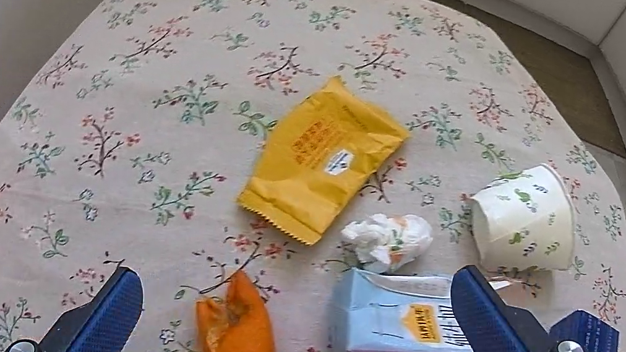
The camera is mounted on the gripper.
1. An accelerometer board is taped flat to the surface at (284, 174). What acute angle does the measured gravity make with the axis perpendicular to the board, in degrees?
4 deg
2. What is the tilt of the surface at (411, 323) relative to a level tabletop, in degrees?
28 deg
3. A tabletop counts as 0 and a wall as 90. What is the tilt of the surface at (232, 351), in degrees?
15 deg
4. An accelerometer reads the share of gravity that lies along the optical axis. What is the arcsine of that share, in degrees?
59 deg
